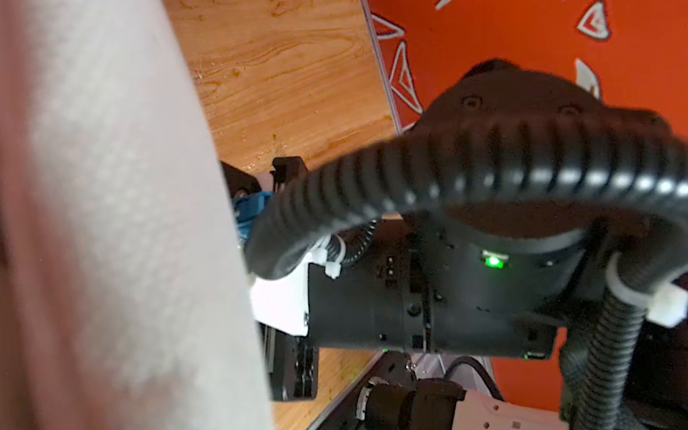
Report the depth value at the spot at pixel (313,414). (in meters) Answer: 0.572
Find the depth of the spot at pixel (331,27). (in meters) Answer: 0.640
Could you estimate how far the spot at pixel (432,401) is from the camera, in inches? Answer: 23.0
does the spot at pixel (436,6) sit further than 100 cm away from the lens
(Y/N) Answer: N
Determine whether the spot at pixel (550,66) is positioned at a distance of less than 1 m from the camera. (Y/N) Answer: Y
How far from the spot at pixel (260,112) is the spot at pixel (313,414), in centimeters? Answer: 32.6
